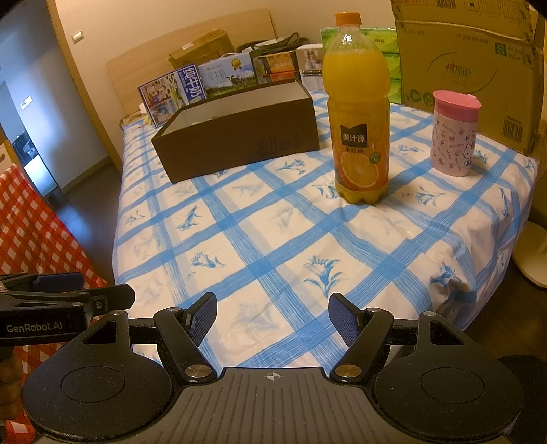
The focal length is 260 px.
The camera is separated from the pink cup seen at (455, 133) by 0.31 meters.
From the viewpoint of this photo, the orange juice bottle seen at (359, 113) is 0.27 meters away.
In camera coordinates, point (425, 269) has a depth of 0.25 meters.
